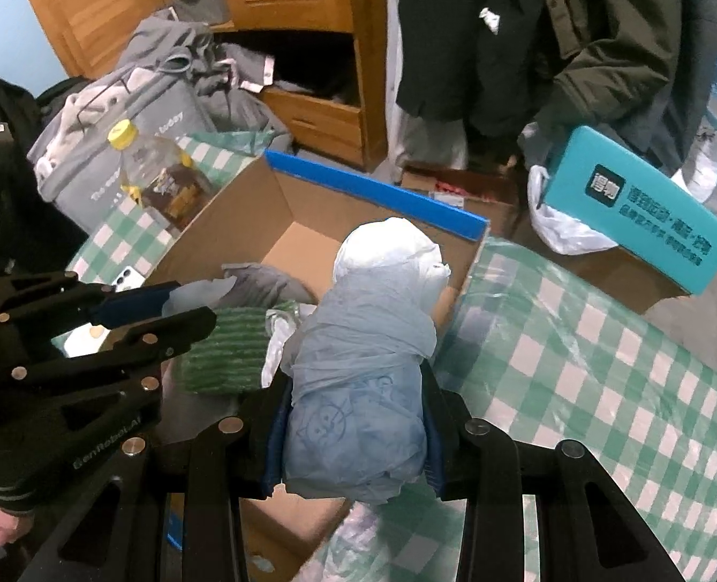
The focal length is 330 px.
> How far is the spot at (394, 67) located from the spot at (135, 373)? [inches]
25.1 inches
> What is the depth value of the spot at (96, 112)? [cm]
38.5 centimeters
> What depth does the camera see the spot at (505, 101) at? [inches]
16.3 inches
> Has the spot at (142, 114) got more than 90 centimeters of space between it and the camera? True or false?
false
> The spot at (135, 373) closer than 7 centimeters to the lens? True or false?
false
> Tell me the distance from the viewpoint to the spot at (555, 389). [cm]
27.2 centimeters
